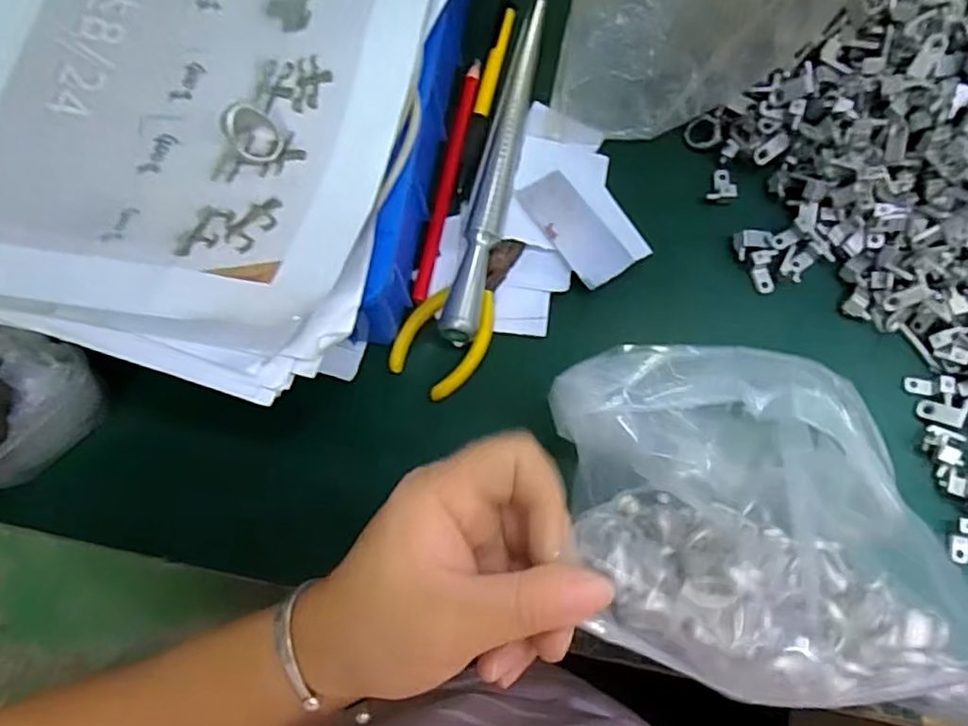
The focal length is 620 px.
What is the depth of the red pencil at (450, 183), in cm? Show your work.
Edges: (475, 62), (417, 305)
Physical size across the view ~ 15.0 cm
Size in the image = sqrt((475 - 417)**2 + (305 - 62)**2) = 250 px
Distance from the camera = focal length * physical size / size in the image = 620 * 15.0 / 250 = 37.2 cm
